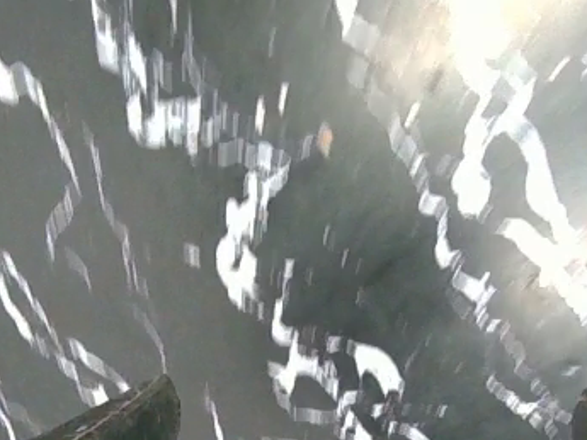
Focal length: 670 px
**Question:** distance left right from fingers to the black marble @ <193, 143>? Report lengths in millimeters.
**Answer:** The left-right offset of the black marble @ <193, 143> with respect to the end effector is 76 mm to the left.

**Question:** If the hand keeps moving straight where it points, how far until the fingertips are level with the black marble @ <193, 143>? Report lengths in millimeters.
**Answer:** The along-axis distance from the fingertips to the black marble @ <193, 143> works out to 150 mm.

